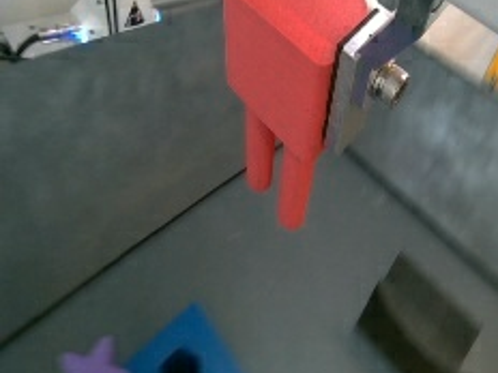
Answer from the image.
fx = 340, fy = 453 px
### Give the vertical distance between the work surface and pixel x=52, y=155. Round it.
0.10 metres

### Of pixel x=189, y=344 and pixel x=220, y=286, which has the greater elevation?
pixel x=189, y=344

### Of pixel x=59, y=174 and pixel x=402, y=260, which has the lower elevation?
pixel x=402, y=260

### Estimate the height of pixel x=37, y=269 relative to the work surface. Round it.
0.03 metres

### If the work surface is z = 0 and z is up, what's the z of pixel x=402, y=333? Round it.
0.05 metres

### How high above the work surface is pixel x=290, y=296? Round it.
0.00 metres

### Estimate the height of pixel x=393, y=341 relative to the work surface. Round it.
0.03 metres

